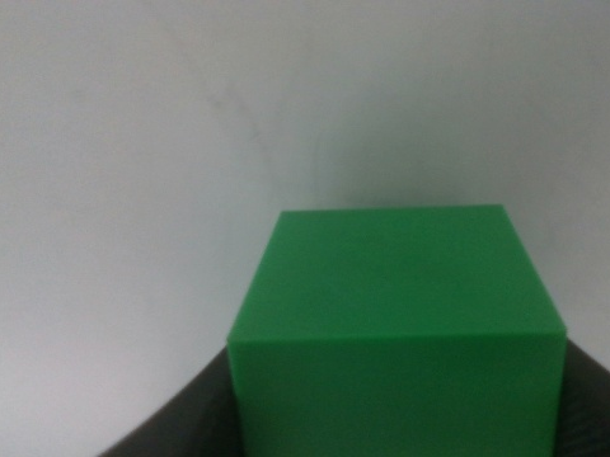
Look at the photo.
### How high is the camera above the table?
The camera is at 13.6 cm.

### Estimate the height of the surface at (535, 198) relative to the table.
Its height is 0.0 cm.

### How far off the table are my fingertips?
I'd estimate 3.8 cm.

